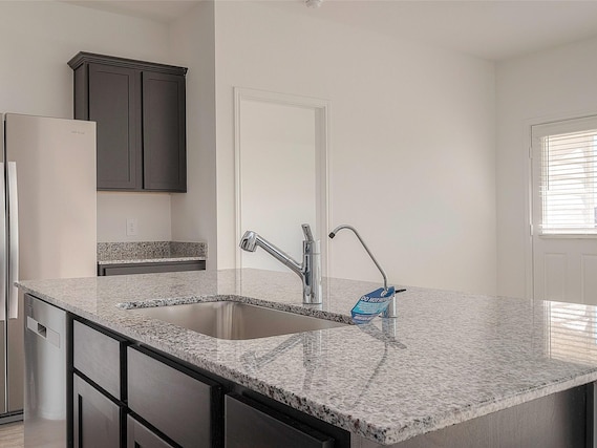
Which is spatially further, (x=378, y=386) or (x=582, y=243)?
(x=582, y=243)

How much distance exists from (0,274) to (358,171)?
9.06 ft

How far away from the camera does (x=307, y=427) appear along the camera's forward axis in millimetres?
858

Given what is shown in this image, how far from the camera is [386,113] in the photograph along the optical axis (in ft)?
16.3

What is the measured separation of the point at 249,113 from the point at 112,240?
5.69 feet

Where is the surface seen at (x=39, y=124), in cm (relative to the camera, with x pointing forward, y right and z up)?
(337, -153, 59)

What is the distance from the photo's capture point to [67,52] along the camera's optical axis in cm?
405

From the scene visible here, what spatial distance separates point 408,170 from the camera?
5105mm

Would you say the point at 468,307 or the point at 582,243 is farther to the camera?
the point at 582,243

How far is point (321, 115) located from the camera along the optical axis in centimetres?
458

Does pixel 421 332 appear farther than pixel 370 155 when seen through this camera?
No

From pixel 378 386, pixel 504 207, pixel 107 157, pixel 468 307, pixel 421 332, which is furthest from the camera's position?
pixel 504 207

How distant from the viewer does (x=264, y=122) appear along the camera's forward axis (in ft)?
17.0

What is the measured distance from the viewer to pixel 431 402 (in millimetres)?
773

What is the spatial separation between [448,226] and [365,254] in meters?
1.05

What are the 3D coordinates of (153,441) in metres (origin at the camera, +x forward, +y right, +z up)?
(1.27, -0.32, -0.48)

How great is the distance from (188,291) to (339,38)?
3.22 m

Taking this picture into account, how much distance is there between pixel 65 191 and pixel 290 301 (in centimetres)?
222

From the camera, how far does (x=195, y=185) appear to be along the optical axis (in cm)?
416

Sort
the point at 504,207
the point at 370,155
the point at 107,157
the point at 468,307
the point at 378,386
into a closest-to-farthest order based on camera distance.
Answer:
the point at 378,386, the point at 468,307, the point at 107,157, the point at 370,155, the point at 504,207

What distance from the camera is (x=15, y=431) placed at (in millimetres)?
3199

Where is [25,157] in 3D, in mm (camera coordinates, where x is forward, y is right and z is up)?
(3318, -1585, 384)

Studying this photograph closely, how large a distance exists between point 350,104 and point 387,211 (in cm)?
96
